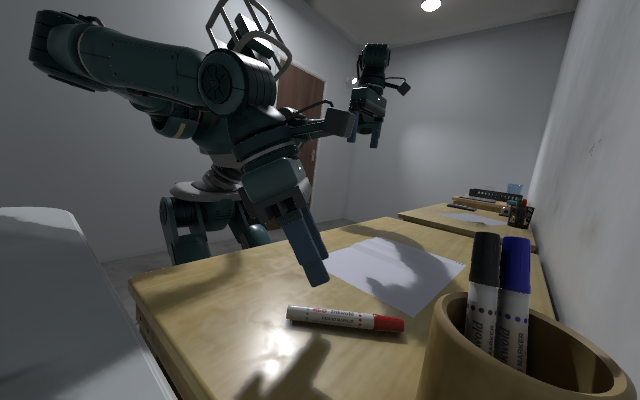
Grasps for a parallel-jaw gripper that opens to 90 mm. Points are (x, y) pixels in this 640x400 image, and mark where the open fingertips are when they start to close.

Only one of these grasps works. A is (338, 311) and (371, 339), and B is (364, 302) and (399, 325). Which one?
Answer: A

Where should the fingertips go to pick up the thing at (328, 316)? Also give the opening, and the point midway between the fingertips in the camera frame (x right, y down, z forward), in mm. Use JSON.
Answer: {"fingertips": [[373, 311], [374, 345]], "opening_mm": 61, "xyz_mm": [64, 149, 285]}

